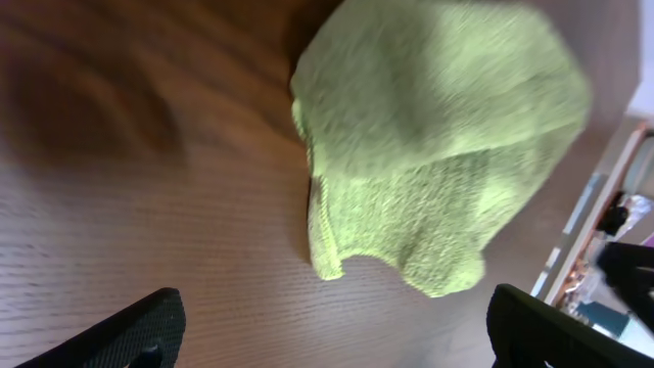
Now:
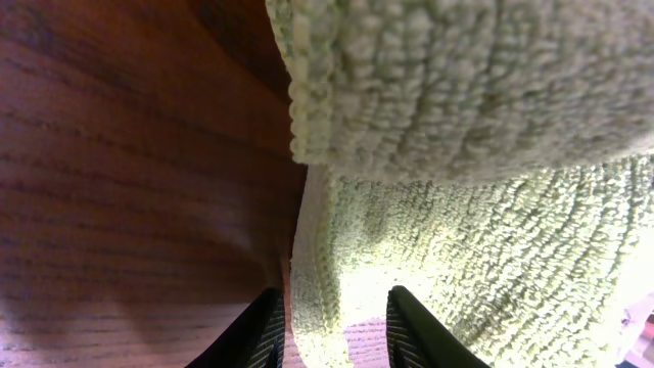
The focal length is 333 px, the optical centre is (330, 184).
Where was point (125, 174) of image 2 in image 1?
[237, 184]
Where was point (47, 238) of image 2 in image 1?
[210, 214]
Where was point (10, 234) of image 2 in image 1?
[200, 213]
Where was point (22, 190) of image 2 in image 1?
[204, 195]
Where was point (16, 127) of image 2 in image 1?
[204, 171]
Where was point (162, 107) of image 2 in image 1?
[251, 154]
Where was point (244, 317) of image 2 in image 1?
on the gripper
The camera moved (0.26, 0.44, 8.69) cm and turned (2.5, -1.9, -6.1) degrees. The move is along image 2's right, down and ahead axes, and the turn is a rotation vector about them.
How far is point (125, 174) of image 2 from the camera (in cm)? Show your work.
In image 1: (237, 184)
Lens distortion: small
With the camera's turn undone = (237, 184) rotated by (-2.5, 1.9, 6.1) degrees = (249, 189)
Parallax in x = 249 - 125 = 124 px
Pixels from centre = 249 - 330 = -81 px
Depth = (focal length × move right - pixels from centre × move ahead) / parallax = (333 × 0.26 - (-81) × 8.69) / 124 = (86.58 - (-703.89)) / 124 = 790.47 / 124 = 6.4 cm
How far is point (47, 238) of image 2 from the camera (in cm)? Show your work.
In image 1: (210, 214)
Lens distortion: small
With the camera's turn undone = (210, 214) rotated by (-2.5, 1.9, 6.1) degrees = (219, 216)
Parallax in x = 219 - 47 = 172 px
Pixels from centre = 219 - 330 = -111 px
Depth = (focal length × move right - pixels from centre × move ahead) / parallax = (333 × 0.26 - (-111) × 8.69) / 172 = (86.58 - (-964.59)) / 172 = 1051.17 / 172 = 6.1 cm
